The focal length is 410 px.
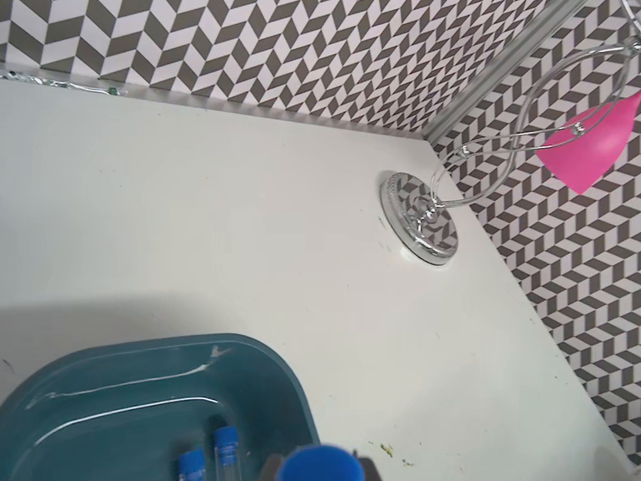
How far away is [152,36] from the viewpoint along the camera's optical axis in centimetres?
38.3

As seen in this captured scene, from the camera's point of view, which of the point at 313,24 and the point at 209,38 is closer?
the point at 209,38

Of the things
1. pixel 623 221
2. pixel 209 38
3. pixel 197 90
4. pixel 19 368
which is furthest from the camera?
pixel 623 221

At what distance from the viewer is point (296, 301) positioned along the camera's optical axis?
39.7 cm

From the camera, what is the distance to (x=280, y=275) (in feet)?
1.322

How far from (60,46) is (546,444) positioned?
2.246 ft

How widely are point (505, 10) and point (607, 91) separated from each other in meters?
0.204

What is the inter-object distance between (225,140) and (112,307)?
220mm

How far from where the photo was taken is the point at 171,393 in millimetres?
275

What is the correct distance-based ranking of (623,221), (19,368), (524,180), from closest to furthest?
1. (19,368)
2. (623,221)
3. (524,180)

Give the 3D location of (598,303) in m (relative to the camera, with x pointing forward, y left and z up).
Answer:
(0.735, -0.475, -0.100)

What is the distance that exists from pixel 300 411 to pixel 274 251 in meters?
0.185

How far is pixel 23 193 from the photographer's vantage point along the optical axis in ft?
0.938

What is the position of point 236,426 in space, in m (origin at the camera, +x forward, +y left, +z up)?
(0.287, 0.060, -0.123)

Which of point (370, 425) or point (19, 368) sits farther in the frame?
point (370, 425)

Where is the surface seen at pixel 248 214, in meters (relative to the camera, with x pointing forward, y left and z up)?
(0.415, 0.074, 0.024)

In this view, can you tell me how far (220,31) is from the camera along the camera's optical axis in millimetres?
418

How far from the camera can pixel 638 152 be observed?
0.674 m

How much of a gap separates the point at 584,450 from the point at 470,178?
47.6 centimetres

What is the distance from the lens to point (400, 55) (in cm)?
61.3

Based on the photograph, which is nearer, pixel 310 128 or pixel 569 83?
pixel 310 128

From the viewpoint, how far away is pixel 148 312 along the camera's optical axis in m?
0.297

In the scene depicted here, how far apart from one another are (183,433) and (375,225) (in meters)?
0.361
